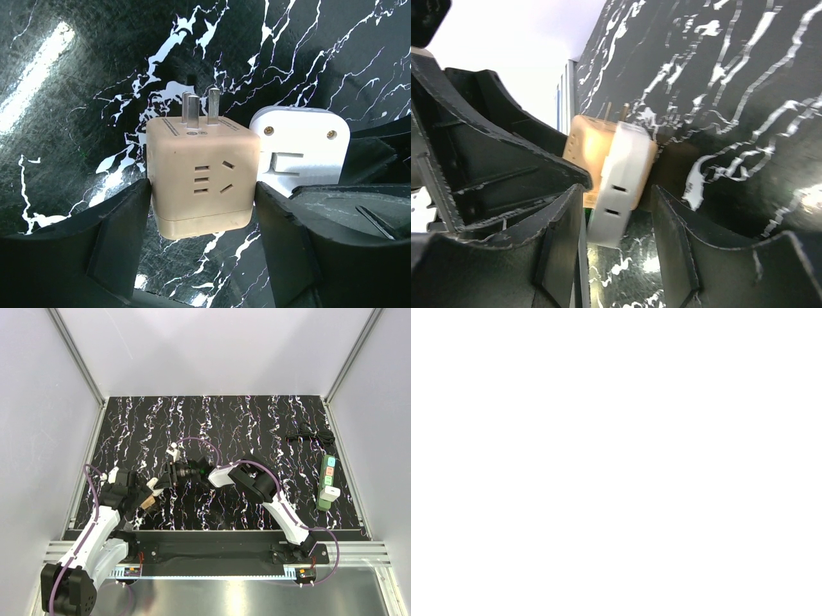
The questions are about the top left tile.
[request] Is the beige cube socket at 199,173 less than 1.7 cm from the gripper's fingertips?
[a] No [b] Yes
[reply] a
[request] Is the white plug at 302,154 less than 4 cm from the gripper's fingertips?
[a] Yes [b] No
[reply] b
